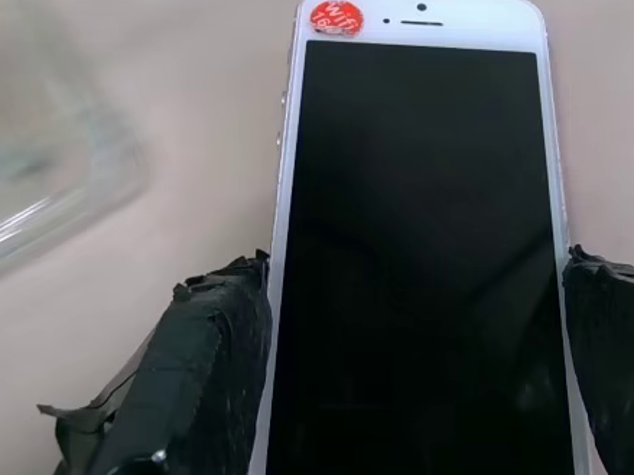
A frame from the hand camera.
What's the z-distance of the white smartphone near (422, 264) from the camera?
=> That's 0.101 meters.
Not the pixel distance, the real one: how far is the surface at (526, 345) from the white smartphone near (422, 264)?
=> Straight line: 0.022 meters.
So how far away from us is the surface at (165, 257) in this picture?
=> That's 0.116 meters.
